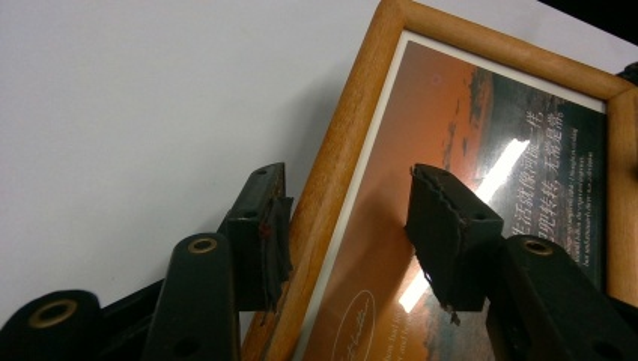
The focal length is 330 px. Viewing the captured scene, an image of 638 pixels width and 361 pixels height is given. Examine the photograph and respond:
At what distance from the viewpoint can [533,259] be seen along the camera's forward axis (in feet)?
0.202

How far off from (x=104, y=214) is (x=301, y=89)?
119mm

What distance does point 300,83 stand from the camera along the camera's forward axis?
0.634 feet

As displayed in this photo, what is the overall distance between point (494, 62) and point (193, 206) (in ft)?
0.460

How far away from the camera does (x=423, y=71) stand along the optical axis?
0.424ft

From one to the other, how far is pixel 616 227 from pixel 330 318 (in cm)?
10.9

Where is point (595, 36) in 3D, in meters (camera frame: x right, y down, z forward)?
(0.275, -0.142, 0.320)

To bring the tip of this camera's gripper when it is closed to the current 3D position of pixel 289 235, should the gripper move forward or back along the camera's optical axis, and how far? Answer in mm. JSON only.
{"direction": "back", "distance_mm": 22}

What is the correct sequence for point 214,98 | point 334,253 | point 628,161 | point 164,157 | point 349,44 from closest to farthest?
point 334,253, point 628,161, point 164,157, point 214,98, point 349,44

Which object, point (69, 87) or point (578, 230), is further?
point (69, 87)

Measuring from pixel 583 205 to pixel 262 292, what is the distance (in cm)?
12.1

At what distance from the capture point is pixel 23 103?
0.148m

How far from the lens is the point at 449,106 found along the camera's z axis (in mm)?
126

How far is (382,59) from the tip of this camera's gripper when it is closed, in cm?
5.1

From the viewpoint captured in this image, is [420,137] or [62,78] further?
[62,78]

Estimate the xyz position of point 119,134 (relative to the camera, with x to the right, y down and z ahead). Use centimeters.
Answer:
(-9.1, -2.1, 14.9)

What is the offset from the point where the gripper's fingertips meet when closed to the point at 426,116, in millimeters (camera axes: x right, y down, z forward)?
(30, -30, 8)

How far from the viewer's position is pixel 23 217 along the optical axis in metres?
0.120

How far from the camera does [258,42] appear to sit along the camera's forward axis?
0.207 meters

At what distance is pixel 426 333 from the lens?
0.090 m

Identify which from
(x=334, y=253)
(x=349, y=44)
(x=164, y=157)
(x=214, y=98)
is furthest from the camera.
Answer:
(x=349, y=44)

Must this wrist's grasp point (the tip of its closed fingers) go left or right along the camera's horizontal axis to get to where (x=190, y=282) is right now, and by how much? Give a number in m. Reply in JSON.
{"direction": "left", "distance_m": 0.033}

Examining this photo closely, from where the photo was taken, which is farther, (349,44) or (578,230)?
(349,44)

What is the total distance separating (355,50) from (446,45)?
9.9 centimetres

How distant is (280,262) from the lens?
0.083 m

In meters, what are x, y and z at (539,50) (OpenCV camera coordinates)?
(0.092, -0.054, 0.134)

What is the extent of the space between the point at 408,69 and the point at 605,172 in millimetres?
87
